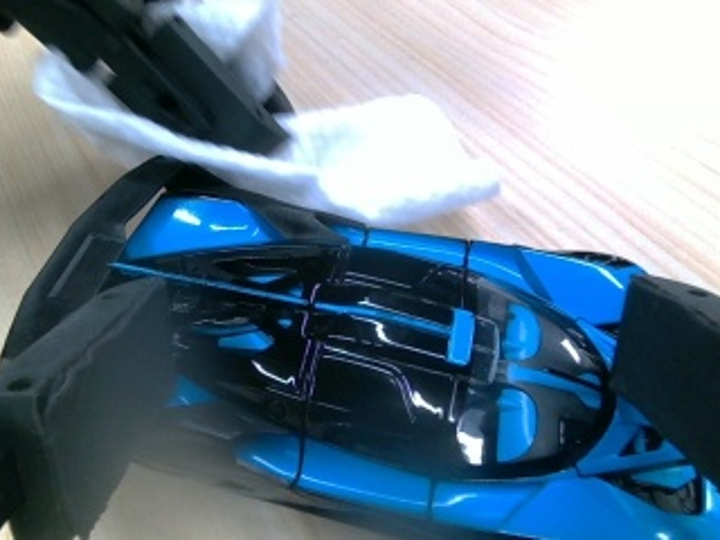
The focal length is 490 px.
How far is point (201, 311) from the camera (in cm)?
9.0
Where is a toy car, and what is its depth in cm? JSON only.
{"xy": [392, 354], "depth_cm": 8.5}
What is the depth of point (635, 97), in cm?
18.0
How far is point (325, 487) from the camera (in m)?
0.09
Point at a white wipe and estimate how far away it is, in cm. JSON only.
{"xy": [370, 163], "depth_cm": 13.6}
